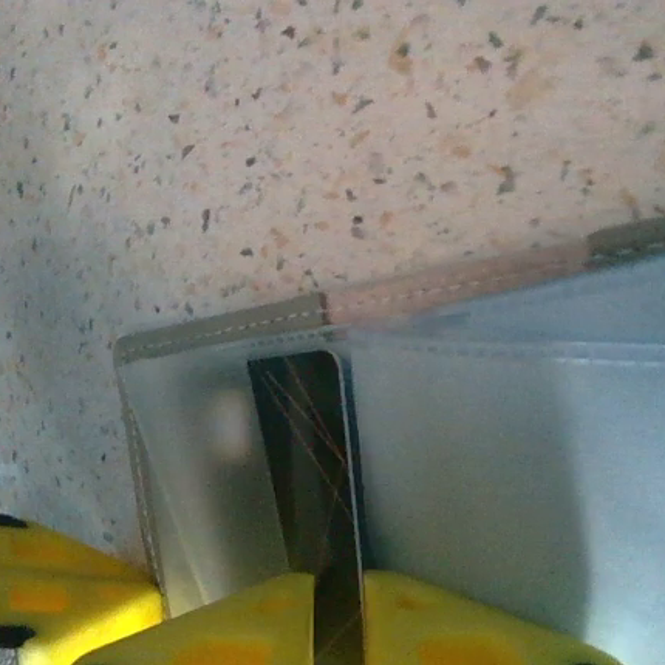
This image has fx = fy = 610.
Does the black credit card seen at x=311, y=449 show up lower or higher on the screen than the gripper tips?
higher

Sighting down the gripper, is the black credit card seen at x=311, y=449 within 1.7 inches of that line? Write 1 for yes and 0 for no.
1

